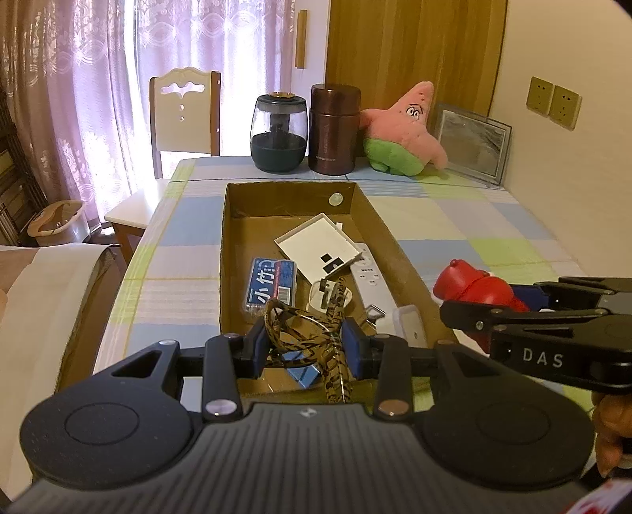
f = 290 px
How far from the camera would you say the toy @ (474, 285) is?
a: 8.5 cm
b: 4.1 cm
c: 17.6 cm
=> c
How far from the camera would you say the brown canister @ (335, 129) is?
a: 58.3 cm
b: 39.5 cm
=> a
How far from the camera would you say the pink star plush @ (403, 133) is?
a: 199.3 cm
b: 31.7 cm
c: 58.5 cm
d: 108.0 cm
=> c
How far from the camera would you say the chair @ (184, 119) is?
a: 54.9 cm
b: 113.0 cm
c: 232.8 cm
=> b
How far from the camera would you say the surface at (160, 360) is?
a: 5.2 cm
b: 7.8 cm
=> b
